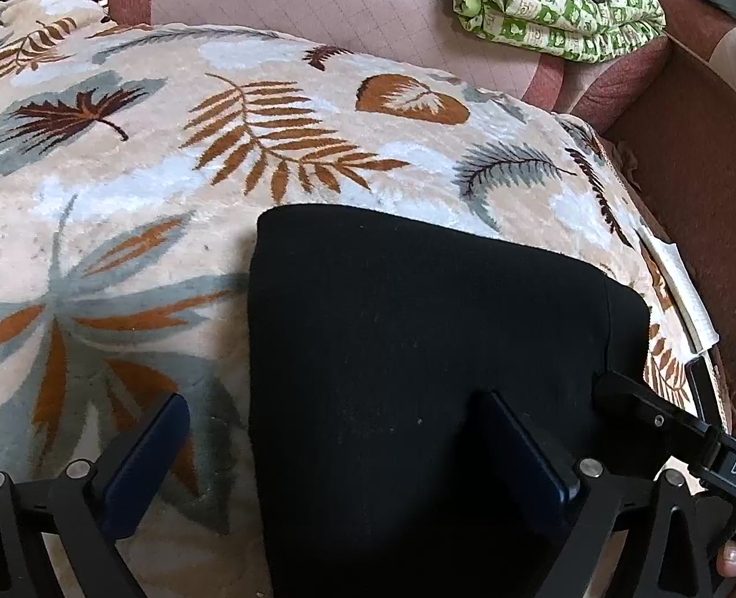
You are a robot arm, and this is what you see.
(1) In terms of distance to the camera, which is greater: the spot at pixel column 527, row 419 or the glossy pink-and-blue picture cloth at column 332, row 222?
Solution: Not in view.
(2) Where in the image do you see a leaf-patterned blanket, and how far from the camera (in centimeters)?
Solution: column 124, row 216, 14.0 cm
